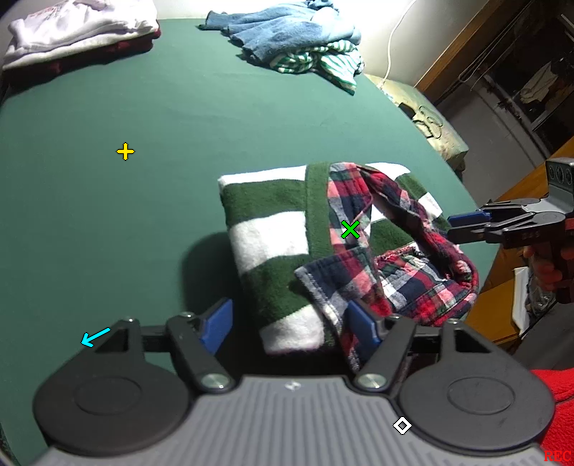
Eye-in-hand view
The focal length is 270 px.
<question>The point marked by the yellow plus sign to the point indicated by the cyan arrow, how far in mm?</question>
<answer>Best guess: 182 millimeters.</answer>
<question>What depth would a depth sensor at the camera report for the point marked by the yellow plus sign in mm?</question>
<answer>Roughly 217 millimeters from the viewpoint.</answer>
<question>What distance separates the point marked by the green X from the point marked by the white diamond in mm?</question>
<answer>I get 149 millimeters.</answer>
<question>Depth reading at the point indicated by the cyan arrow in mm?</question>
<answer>Looks like 134 millimeters.</answer>
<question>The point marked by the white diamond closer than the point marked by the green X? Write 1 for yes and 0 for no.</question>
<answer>1</answer>
